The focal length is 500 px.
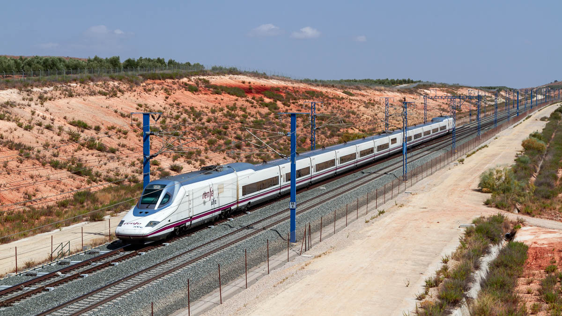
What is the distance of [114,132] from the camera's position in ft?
180

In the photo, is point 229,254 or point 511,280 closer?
point 511,280

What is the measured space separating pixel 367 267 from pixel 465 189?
23.2m

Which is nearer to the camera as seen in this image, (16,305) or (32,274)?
(16,305)

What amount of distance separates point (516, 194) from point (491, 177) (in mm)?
3070

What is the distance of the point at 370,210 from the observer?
115 ft

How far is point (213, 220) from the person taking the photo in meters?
29.5

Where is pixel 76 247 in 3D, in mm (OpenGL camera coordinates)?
(-10415, -4571, -25375)

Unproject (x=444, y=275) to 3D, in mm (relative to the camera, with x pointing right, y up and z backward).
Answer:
(6626, -4772, -20266)

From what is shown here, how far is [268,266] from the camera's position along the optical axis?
22.6 metres

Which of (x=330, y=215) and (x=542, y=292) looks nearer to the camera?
(x=542, y=292)

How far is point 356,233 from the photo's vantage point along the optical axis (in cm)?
2866

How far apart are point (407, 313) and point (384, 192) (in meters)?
22.5

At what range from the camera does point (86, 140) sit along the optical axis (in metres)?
49.5

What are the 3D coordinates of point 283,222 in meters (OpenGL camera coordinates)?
(0.16, -3.90, -30.33)

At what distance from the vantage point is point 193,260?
22.8m

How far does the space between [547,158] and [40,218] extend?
5253 centimetres

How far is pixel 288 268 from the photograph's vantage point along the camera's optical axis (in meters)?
22.8

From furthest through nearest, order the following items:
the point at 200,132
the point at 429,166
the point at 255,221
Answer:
the point at 200,132, the point at 429,166, the point at 255,221

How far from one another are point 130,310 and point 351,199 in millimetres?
22043

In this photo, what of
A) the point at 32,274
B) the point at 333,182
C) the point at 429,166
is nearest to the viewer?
the point at 32,274

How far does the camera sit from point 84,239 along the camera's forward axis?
1069 inches

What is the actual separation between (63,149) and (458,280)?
3828cm
